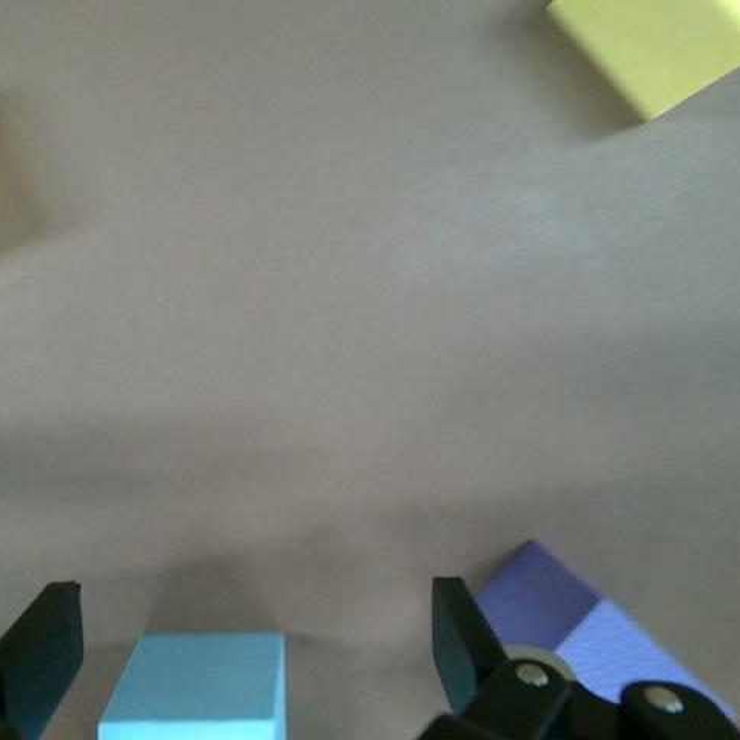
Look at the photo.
the light blue block seen at (195, 686) lateral side: left
the purple block seen at (569, 623) lateral side: right
camera range to the light blue block seen at (195, 686): 21 centimeters
gripper advance to level with the purple block seen at (569, 623): 3 centimeters
